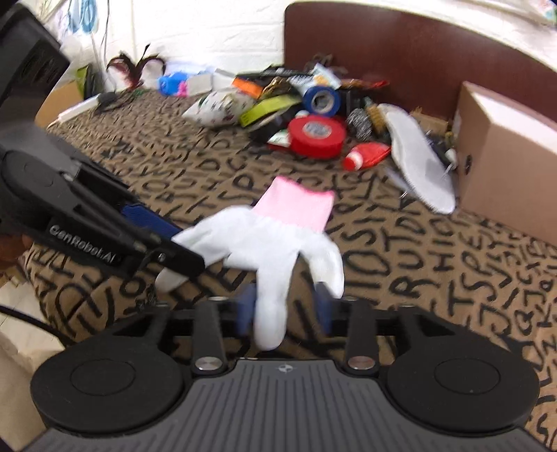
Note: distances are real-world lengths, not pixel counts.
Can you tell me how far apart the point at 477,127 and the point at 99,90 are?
1403 millimetres

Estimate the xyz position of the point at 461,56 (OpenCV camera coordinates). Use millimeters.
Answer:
(338, -325, 333)

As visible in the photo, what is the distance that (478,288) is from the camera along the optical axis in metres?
0.180

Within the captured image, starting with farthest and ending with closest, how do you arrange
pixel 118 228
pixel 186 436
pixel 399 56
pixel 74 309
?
1. pixel 399 56
2. pixel 74 309
3. pixel 118 228
4. pixel 186 436

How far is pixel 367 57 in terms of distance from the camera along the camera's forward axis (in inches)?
17.33

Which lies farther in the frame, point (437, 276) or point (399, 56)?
point (399, 56)

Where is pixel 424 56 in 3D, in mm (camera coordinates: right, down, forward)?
(271, -332, 377)

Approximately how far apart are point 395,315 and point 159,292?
166 mm

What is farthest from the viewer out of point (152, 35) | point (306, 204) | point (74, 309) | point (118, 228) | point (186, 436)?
point (152, 35)

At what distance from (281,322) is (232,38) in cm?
70.4

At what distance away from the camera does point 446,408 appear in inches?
1.39

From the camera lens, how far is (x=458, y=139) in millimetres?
344

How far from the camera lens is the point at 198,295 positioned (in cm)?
17.9

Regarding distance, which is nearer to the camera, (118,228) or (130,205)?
(118,228)

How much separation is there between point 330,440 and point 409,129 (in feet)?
1.385

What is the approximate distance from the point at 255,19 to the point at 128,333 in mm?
700

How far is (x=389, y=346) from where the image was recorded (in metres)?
0.138

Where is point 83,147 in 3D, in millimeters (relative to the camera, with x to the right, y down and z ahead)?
(-433, -166, 414)

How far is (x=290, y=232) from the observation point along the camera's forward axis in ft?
0.635

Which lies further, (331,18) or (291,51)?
(291,51)

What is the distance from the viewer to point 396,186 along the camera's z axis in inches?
11.42

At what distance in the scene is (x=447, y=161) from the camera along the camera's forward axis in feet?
1.024

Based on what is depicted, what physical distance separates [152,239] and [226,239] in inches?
2.82
